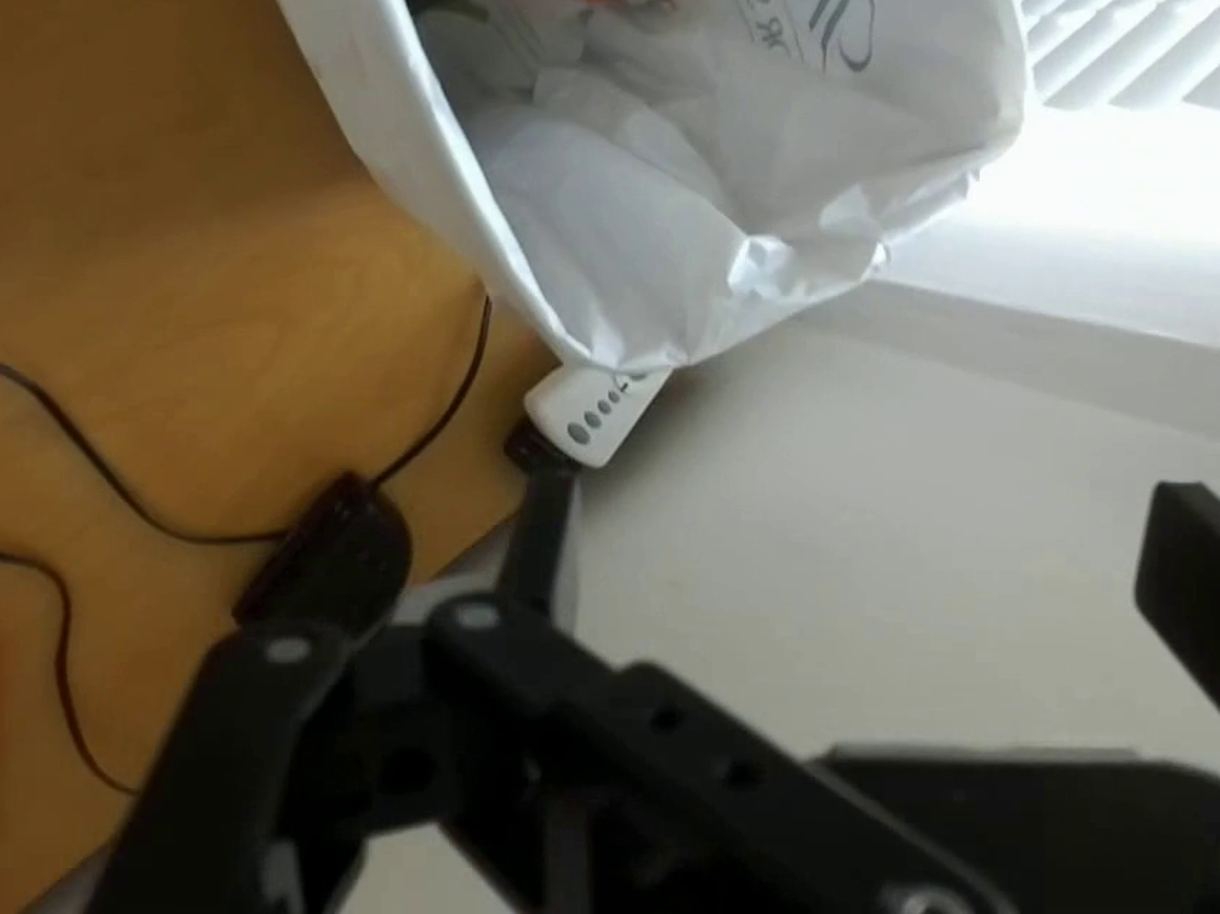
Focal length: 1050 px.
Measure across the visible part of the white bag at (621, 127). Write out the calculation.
True size ≈ 24.0 cm
Opposite edges: (342, 127), (1019, 127)
Size in pixels = 1019 - 342 = 677 px
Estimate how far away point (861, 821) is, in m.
0.075
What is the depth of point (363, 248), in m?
0.571
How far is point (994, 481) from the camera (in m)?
0.530
